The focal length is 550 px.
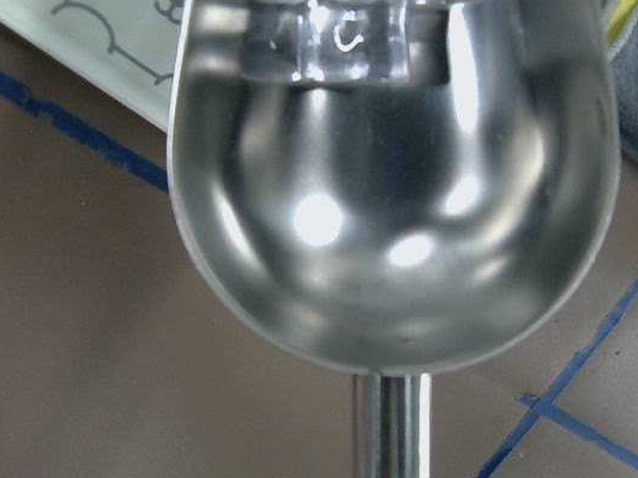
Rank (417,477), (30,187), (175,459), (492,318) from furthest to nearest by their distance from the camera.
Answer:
(175,459) > (30,187) > (492,318) > (417,477)

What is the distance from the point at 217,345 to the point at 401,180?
190 millimetres

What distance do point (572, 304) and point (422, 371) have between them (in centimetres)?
25.8

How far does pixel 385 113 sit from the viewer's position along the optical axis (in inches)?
6.00

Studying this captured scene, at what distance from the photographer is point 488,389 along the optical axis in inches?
13.66

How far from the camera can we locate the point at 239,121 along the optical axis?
0.15m

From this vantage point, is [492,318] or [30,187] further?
[30,187]

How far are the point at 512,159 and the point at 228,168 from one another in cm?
7.6

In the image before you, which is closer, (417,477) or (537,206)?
(417,477)

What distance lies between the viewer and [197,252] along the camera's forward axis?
0.13 metres

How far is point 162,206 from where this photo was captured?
27.7cm

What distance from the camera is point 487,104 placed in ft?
0.51

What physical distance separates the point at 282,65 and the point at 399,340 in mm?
83

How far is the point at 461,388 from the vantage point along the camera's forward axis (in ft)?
1.12

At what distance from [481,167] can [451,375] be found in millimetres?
219

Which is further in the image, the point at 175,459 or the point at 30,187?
the point at 175,459

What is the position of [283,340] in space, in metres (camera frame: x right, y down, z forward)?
(-0.008, 0.022, 0.122)

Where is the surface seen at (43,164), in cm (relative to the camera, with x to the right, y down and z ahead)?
(-12.7, -3.4, 26.2)

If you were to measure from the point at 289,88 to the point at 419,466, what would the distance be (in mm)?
103

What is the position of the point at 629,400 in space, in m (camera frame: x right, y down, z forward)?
(0.211, 0.110, 0.369)

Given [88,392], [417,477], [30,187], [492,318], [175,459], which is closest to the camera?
[417,477]

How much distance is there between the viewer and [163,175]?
0.27m

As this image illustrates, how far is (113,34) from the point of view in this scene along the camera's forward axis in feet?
0.80
